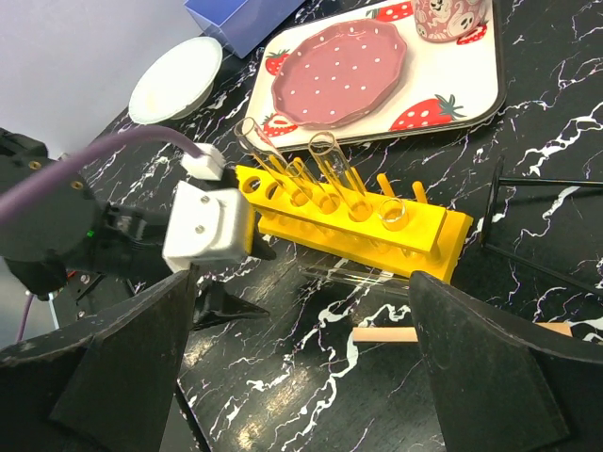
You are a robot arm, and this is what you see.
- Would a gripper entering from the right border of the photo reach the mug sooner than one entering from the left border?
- Yes.
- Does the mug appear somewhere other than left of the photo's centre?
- Yes.
